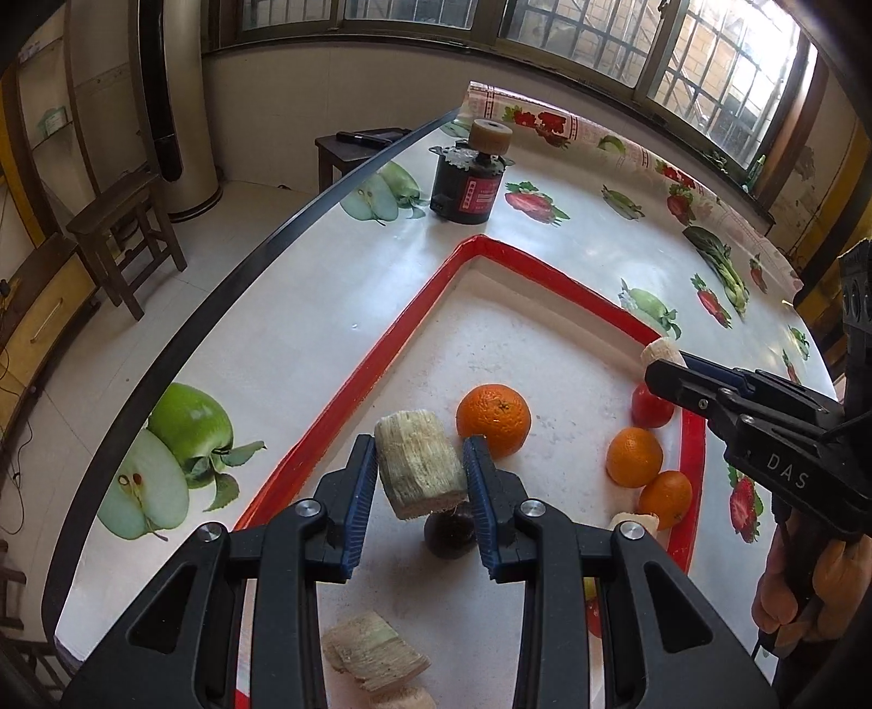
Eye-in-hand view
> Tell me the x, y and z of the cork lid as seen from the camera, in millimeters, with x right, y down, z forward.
54, -171, 215
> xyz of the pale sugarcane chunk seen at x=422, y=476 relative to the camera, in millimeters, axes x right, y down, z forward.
1, 38, 104
